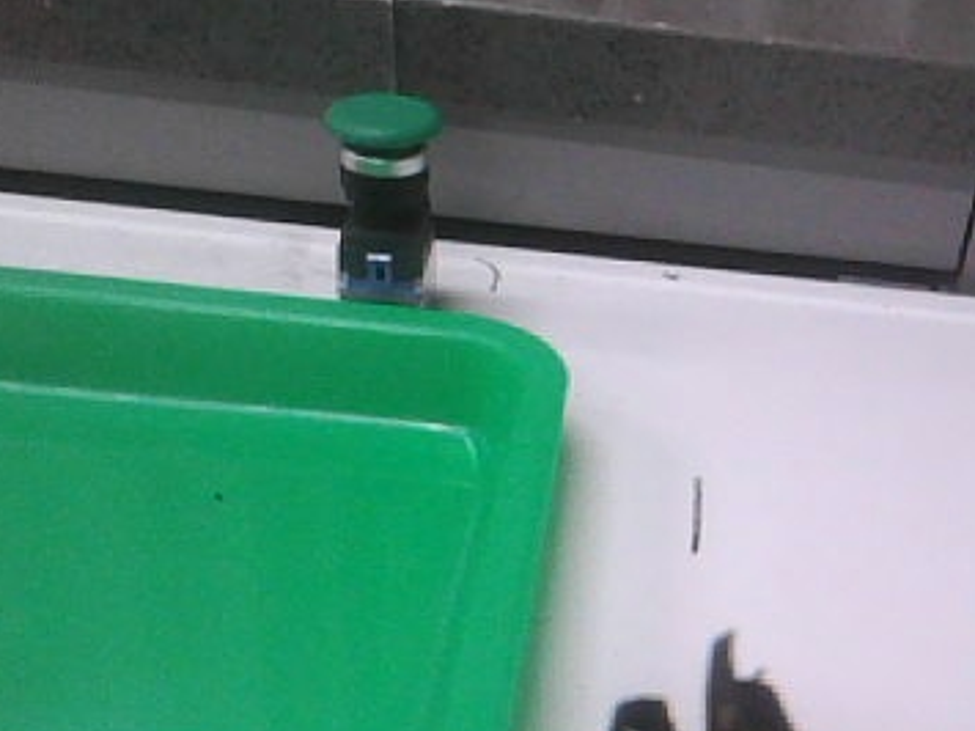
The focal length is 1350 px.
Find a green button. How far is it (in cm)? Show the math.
Location: (374, 122)
Edges: (325, 122), (440, 122)
Size in the image = 440 - 325 = 115 px
True size: about 3.6 cm
Distance = focal length * true size / size in the image = 1350 * 3.6 / 115 = 42.3 cm
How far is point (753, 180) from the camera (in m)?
0.53
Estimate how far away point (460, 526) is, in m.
0.38
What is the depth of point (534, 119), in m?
0.51
